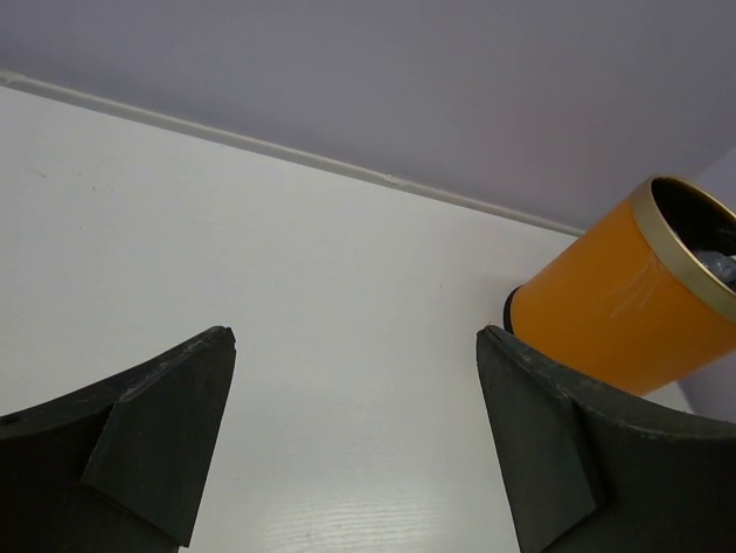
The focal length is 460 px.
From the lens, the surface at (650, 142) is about 0.788m away.
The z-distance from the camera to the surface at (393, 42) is 0.603m.
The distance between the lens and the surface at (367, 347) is 0.544m.
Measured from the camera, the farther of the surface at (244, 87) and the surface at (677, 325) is the surface at (244, 87).
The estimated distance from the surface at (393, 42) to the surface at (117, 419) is 0.624m.
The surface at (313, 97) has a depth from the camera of 0.654m.
